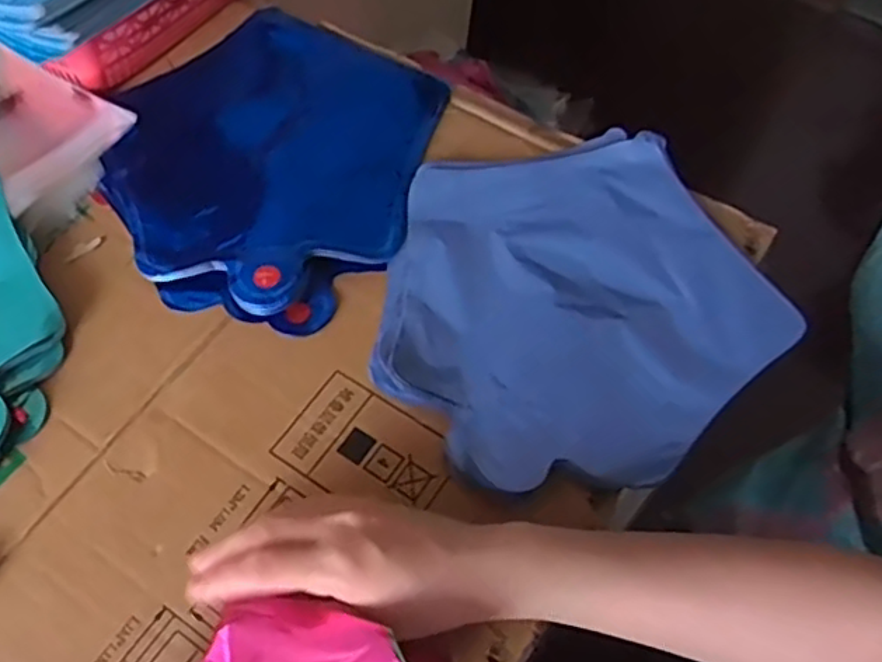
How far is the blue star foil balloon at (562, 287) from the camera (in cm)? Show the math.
Edge pixels: (378, 328), (806, 326)
Actual size ≈ 25.6 cm
Size in the image = √((806 − 378)² + (328 − 326)²) = 428 px
Focal length ≈ 790 px
Depth = focal length × actual size / size in the image = 790 × 25.6 / 428 = 47.3 cm
